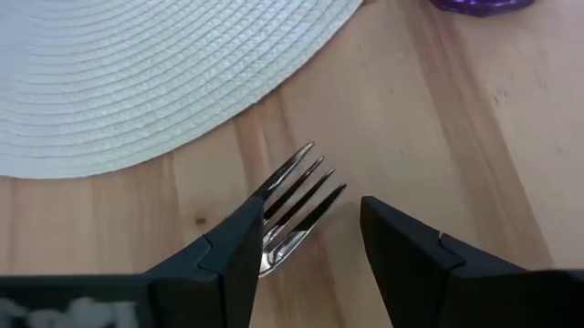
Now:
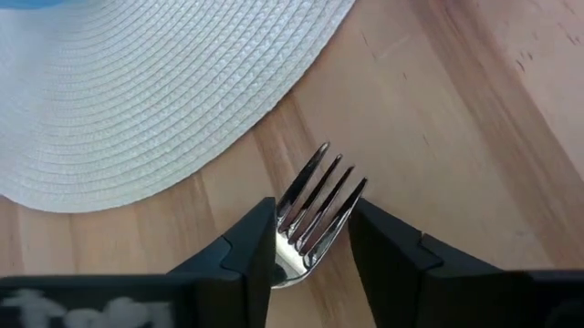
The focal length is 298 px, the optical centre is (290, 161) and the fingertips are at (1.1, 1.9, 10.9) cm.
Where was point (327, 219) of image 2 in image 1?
[298, 218]
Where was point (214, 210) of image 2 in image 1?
[181, 195]
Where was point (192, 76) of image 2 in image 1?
[179, 53]
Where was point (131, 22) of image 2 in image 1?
out of view
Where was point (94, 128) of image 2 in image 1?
[60, 90]
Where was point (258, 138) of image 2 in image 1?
[238, 128]
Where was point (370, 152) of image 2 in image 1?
[349, 157]
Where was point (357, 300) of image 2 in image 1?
[315, 302]
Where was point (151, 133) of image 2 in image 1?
[124, 105]
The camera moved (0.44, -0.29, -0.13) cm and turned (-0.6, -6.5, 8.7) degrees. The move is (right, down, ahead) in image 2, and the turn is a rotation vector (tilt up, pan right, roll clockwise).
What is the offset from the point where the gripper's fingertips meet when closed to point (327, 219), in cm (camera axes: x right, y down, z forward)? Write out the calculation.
In image 1: (298, 218)
Lens distortion: small
Corrected for the turn = (298, 218) rotated by (0.6, 6.5, -8.7) degrees = (340, 211)
Shift in x = 340 - 327 = 13 px
Pixels from centre = 340 - 290 = 50 px
Depth = (focal length * move right - pixels from centre * move ahead) / shift = (298 * 0.44 - 50 * (-0.13)) / 13 = (131.12 - (-6.5)) / 13 = 137.62 / 13 = 10.6 cm
Right of the camera = (x - centre x) * depth / focal length = (327 - 290) * 10.6 / 298 = 1.3 cm
Down from the camera = (y - centre y) * depth / focal length = (219 - 161) * 10.6 / 298 = 2.1 cm
From the fingertips = (right, down, depth) - fingertips = (1.3, 2.1, 10.6) - (1.1, 1.9, 10.9) = (0.2, 0.2, -0.3) cm
Between the fingers? yes
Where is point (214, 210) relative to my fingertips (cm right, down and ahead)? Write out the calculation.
In image 1: (181, 195)
Lens distortion: small, but there's too little parallax to triangulate reliably
Estimated depth: about 13.4 cm
Right of the camera = (x - centre x) * depth / focal length = (214 - 290) * 13.4 / 298 = -3.4 cm
Down from the camera = (y - centre y) * depth / focal length = (210 - 161) * 13.4 / 298 = 2.2 cm
From the fingertips = (right, down, depth) - fingertips = (-3.4, 2.2, 13.4) - (1.1, 1.9, 10.9) = (-4.5, 0.3, 2.5) cm
Between the fingers? no
